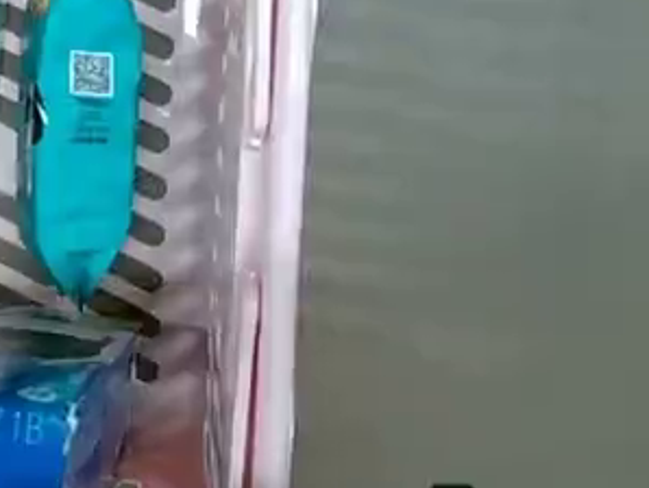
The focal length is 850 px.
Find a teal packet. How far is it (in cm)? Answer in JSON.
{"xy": [86, 31], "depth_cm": 28.0}
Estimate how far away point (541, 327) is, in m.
0.333
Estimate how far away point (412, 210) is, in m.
0.330
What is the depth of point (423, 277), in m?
0.332
